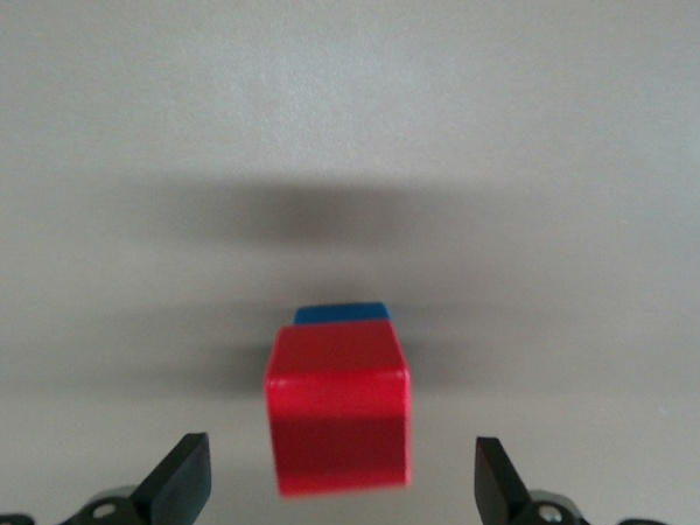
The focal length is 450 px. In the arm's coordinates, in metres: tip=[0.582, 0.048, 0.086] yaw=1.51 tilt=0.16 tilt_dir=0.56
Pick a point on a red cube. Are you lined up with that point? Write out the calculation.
Red cube: at (341, 406)
Where the gripper would land: (346, 446)
Gap right in the picture ≈ -0.001 m
Gap up in the picture ≈ 0.018 m
Picture right, in the arm's axes = (cos(yaw), sin(yaw)) = (cos(1.51), sin(1.51)) = (0.061, 0.998)
Picture up, in the arm's axes = (-sin(yaw), cos(yaw)) = (-0.998, 0.061)
Move = gap right × picture right + gap up × picture up = -0.001 × (0.061, 0.998) + 0.018 × (-0.998, 0.061) = (-0.018, 0.000) m
New position = tip + move = (0.582, 0.048) + (-0.018, 0.000) = (0.564, 0.048) m
Length of the move = √((-0.018)² + 0.000²) = 0.018 m
Lined up (within 0.02 m)? 0.018 < 0.02, so yes
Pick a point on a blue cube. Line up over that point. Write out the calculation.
Blue cube: at (341, 312)
Where the gripper would land: (346, 446)
Gap right in the picture ≈ 0.002 m
Gap up in the picture ≈ 0.024 m
Picture right, in the arm's axes = (cos(yaw), sin(yaw)) = (cos(1.51), sin(1.51)) = (0.061, 0.998)
Picture up, in the arm's axes = (-sin(yaw), cos(yaw)) = (-0.998, 0.061)
Move = gap right × picture right + gap up × picture up = 0.002 × (0.061, 0.998) + 0.024 × (-0.998, 0.061) = (-0.024, 0.003) m
New position = tip + move = (0.582, 0.048) + (-0.024, 0.003) = (0.558, 0.051) m
Length of the move = √((-0.024)² + 0.003²) = 0.024 m
Lined up already (within 0.02 m)? 0.024 ≥ 0.02, so no
